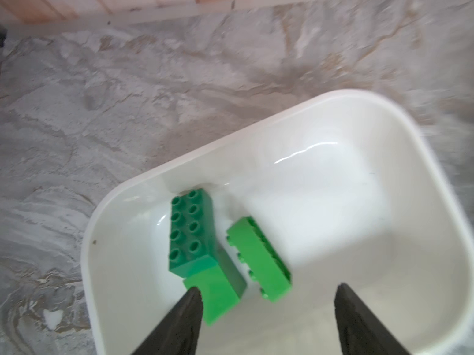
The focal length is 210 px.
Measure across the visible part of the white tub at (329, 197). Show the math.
Actual span ≈ 25.1 cm
Edges: (88, 223), (468, 223)
Span in pixels = 468 − 88 = 380 px
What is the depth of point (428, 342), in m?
0.119
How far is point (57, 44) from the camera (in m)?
0.250
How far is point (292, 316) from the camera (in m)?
0.183
